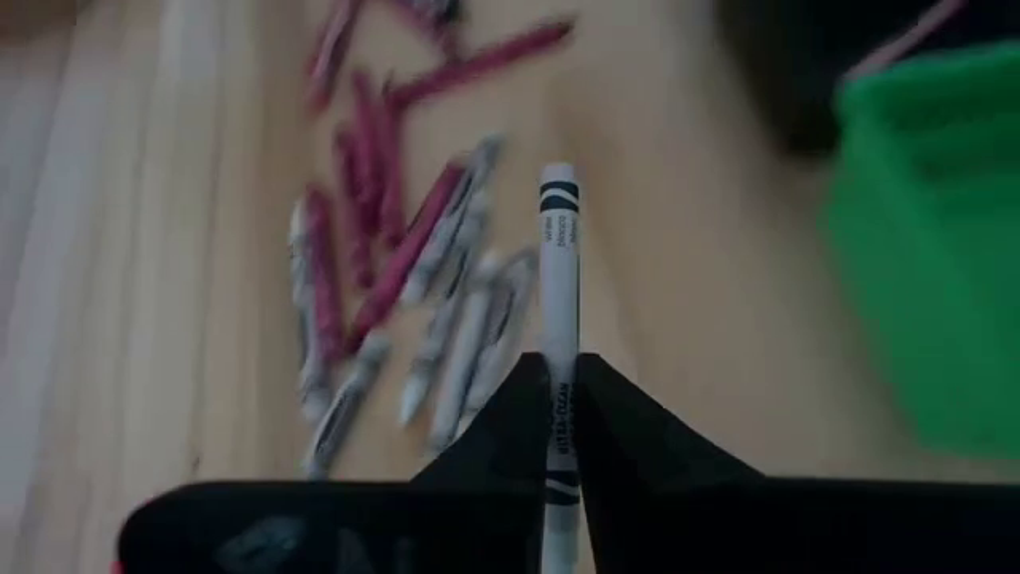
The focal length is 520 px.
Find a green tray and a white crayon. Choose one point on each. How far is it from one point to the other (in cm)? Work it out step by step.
Green tray: at (944, 136), depth ≈ 16.8 cm
White crayon: at (561, 193), depth ≈ 10.6 cm
Offset across the image ≈ 13.6 cm
Depth offset = 16.8 - 10.6 = 6.2 cm
Total distance = sqrt(offset across the image^2 + depth offset^2) = sqrt(13.6^2 + 6.2^2) = 14.9 cm
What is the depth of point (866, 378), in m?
0.169
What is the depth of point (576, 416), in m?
0.092
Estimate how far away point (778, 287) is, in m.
0.185
